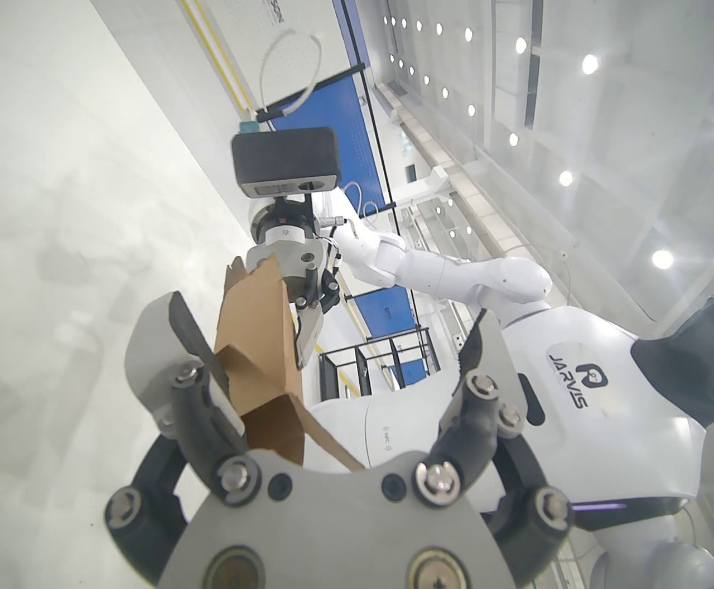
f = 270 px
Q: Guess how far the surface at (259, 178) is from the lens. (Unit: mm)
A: The surface at (259, 178) sits 162 millimeters from the camera.
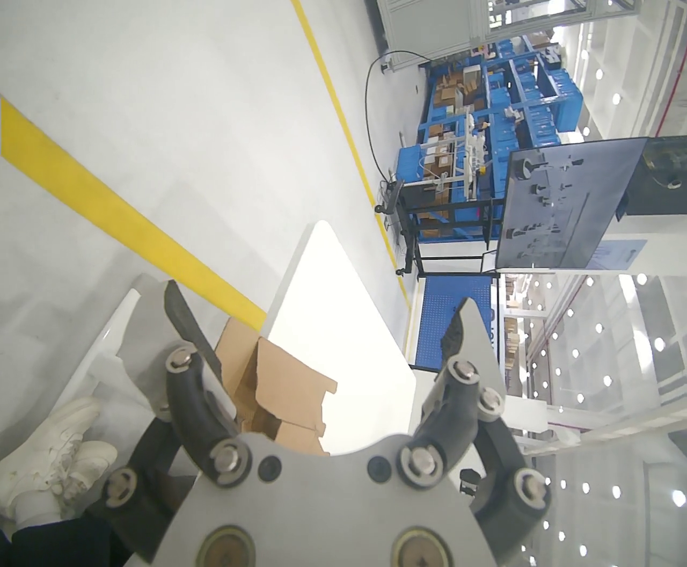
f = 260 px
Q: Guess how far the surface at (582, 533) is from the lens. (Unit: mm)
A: The surface at (582, 533) sits 4006 millimeters from the camera.
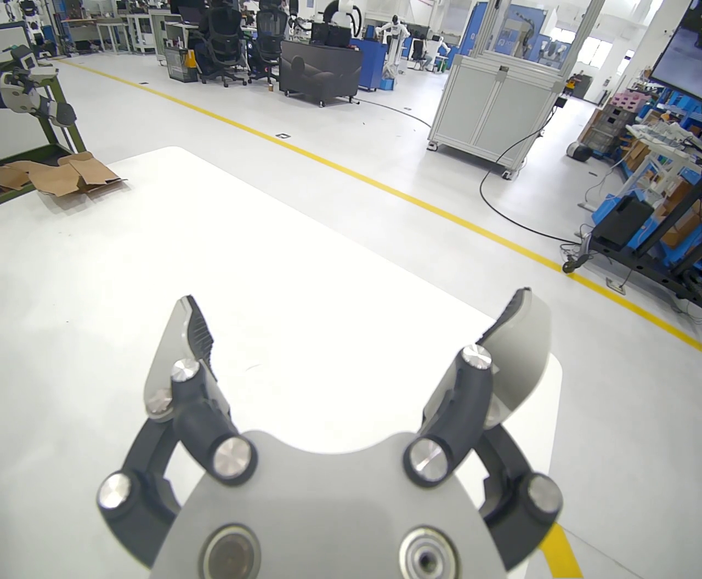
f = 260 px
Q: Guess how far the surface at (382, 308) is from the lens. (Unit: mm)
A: The surface at (382, 308) sits 409 millimeters from the camera.
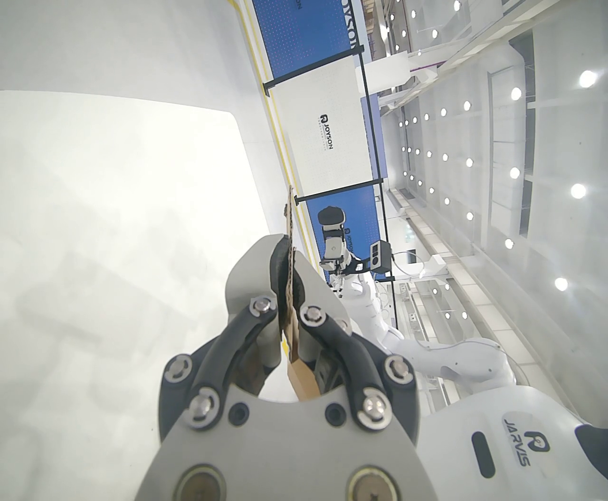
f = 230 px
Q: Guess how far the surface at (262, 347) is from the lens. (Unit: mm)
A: The surface at (262, 347) sits 89 millimeters from the camera.
